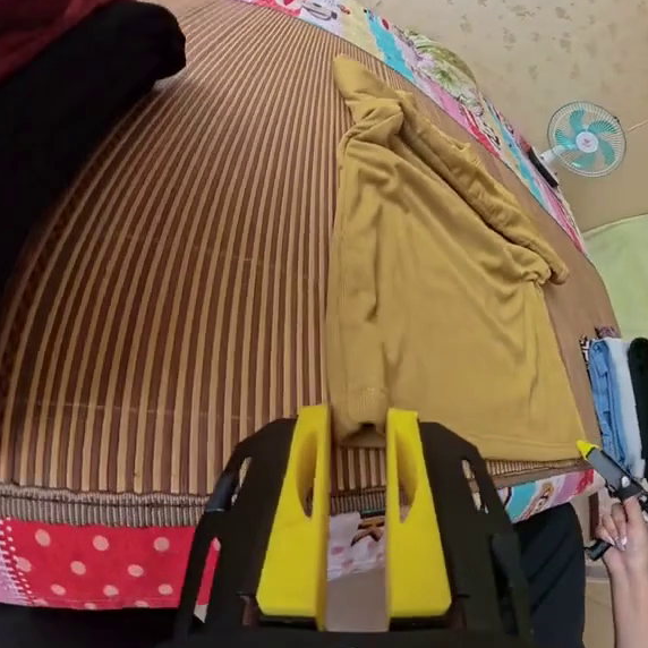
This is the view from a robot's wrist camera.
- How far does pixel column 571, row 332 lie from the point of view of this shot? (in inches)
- Estimated at 25.3 in.
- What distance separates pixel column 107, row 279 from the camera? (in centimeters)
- The depth is 17.3 cm.
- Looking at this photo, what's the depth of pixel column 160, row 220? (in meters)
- About 0.208 m.
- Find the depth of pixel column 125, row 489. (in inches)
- Close to 4.9 in.
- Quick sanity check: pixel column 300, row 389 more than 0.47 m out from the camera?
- no
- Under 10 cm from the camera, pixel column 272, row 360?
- no
